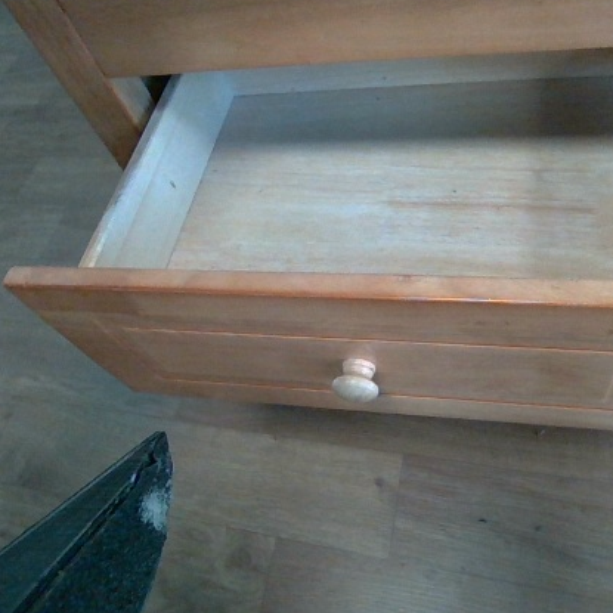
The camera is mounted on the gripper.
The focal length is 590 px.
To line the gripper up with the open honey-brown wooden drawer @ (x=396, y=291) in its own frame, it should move 1 centimetre right and 5 centimetres down.
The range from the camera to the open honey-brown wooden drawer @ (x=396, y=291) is 26 centimetres.
